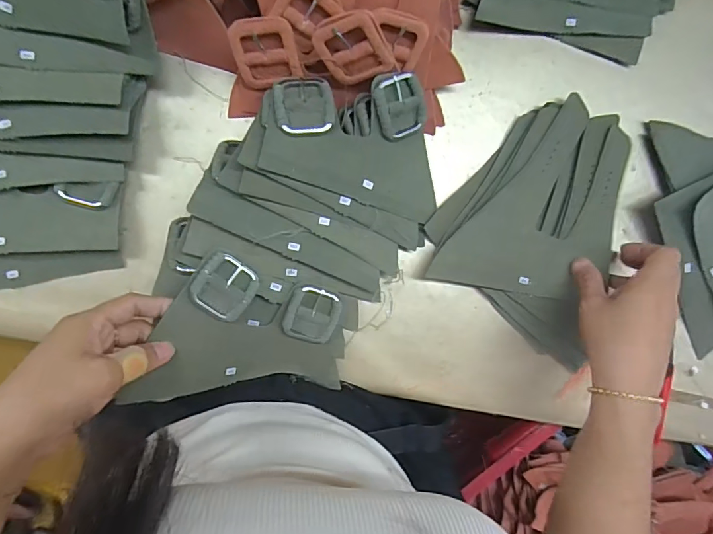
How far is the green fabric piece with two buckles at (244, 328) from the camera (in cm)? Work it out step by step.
Endpoints: (116, 398), (340, 381)
True size ~ 18.0 cm
Size in pixels = sqrt((340 - 116)**2 + (398 - 381)**2) = 225 px
Focal length ~ 450 px
Depth = focal length * true size / size in pixels = 450 * 18.0 / 225 = 36.0 cm
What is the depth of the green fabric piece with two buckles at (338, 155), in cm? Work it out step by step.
Endpoints: (256, 163), (428, 163)
True size ~ 13.8 cm
Size in pixels = 428 - 256 = 172 px
Depth = focal length * true size / size in pixels = 450 * 13.8 / 172 = 36.1 cm
